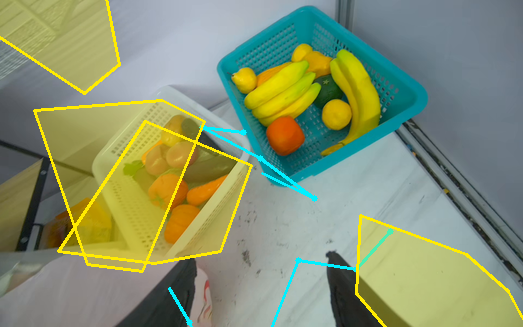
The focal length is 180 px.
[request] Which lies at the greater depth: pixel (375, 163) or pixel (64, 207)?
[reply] pixel (64, 207)
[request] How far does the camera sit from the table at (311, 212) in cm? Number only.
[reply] 34.4
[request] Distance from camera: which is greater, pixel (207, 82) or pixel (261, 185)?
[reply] pixel (207, 82)
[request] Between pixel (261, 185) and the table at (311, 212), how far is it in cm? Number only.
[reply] 11.3
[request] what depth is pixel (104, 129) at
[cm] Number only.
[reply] 53.0
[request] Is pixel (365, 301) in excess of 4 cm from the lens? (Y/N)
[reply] Y.
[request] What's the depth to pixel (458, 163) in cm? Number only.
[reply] 32.9
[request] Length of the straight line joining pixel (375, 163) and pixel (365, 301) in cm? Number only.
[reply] 33.7
